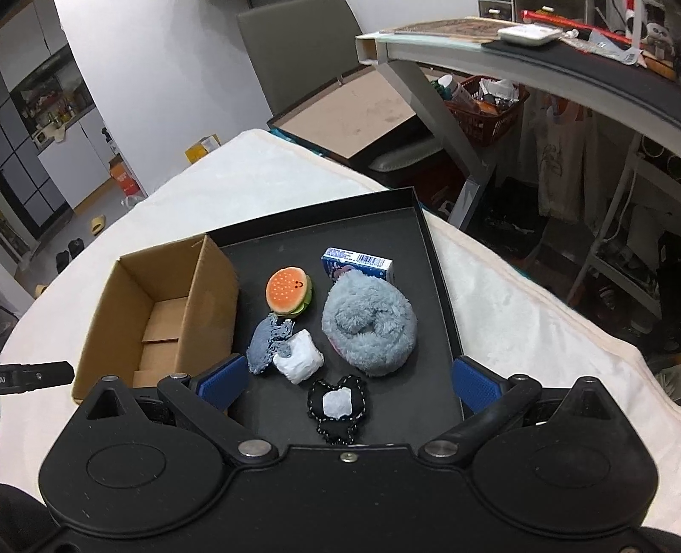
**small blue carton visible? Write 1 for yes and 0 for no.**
1

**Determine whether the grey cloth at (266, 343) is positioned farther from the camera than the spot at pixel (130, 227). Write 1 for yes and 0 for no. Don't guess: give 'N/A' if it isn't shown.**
0

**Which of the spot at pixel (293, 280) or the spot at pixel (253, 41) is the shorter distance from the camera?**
The spot at pixel (293, 280)

